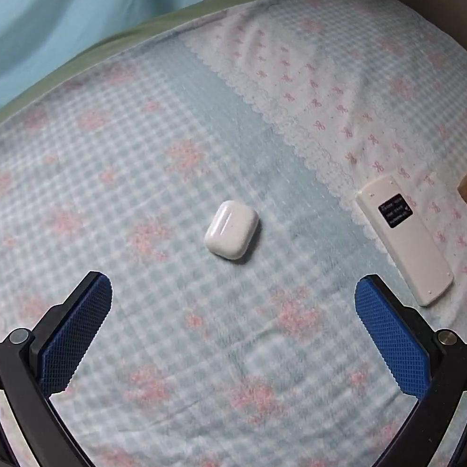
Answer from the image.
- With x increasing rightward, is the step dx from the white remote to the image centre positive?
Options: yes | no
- no
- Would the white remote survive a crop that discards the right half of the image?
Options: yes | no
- no
